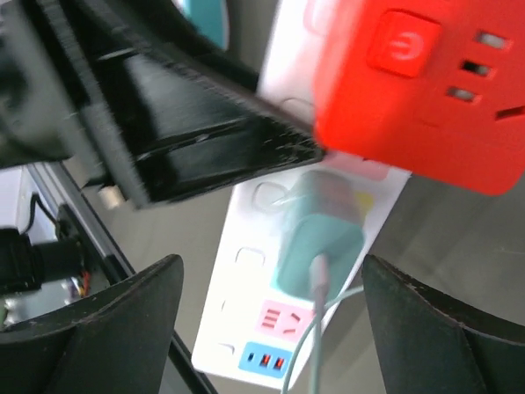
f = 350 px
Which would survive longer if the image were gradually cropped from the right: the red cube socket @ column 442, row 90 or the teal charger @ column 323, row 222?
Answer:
The teal charger
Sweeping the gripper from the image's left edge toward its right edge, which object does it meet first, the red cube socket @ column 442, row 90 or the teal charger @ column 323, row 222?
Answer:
The teal charger
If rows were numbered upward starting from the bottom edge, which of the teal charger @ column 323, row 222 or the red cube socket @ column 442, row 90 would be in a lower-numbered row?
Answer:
The teal charger
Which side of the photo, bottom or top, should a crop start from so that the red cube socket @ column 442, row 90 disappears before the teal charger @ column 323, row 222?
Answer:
Top
